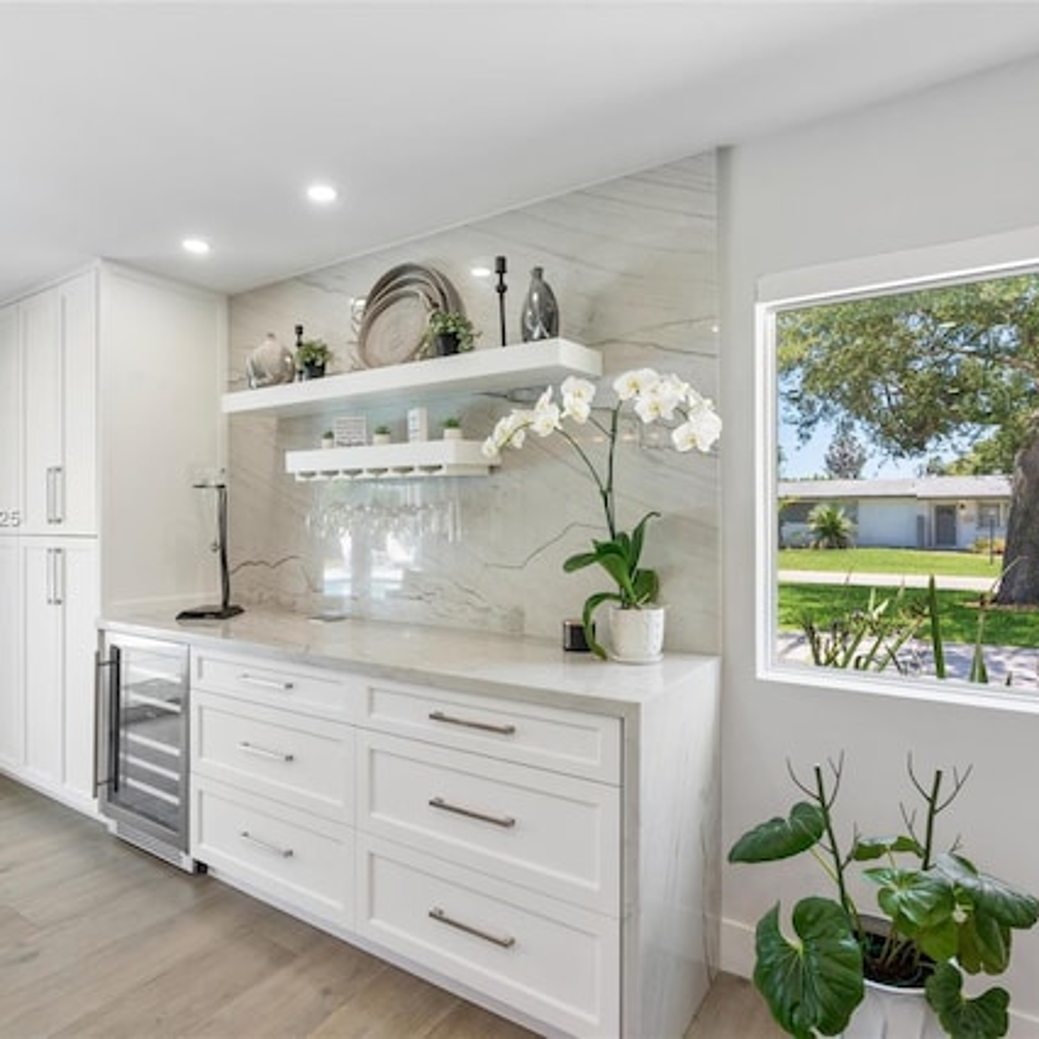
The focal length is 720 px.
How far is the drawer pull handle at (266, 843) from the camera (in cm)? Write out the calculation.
Opposite edges: (239, 833), (294, 856)
Real size ≈ 19.5 cm
Size in pixels = √((294 − 239)² + (856 − 833)²) = 60 px
Distance = focal length × real size ÷ size in pixels = 720 × 19.5 ÷ 60 = 234.0 cm
